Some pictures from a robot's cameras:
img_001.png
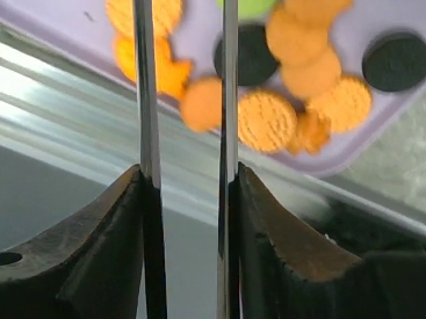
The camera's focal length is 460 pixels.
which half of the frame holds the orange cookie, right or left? Right.
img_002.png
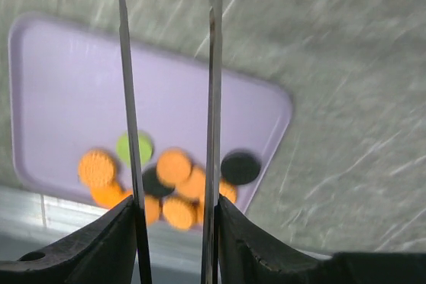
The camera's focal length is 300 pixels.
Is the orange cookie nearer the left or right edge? Left.
